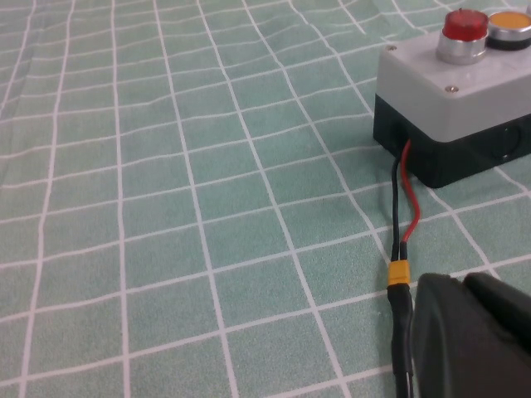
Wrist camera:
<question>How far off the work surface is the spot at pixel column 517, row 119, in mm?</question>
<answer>It's 33 millimeters up.</answer>
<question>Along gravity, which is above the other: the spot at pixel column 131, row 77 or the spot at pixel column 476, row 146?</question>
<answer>It's the spot at pixel column 476, row 146.</answer>
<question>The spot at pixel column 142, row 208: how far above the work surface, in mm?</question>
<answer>Its height is 0 millimeters.</answer>
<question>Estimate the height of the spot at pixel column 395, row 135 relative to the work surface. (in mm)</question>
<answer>It's 16 millimeters up.</answer>
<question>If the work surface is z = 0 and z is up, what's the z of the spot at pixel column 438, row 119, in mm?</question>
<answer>It's 49 millimeters up.</answer>
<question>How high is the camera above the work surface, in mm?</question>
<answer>It's 216 millimeters up.</answer>
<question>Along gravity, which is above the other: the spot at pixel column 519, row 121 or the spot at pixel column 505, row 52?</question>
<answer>It's the spot at pixel column 505, row 52.</answer>
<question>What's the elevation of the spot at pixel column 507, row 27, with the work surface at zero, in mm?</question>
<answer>Its height is 77 millimeters.</answer>
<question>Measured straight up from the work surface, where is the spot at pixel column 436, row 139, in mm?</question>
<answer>It's 35 millimeters up.</answer>
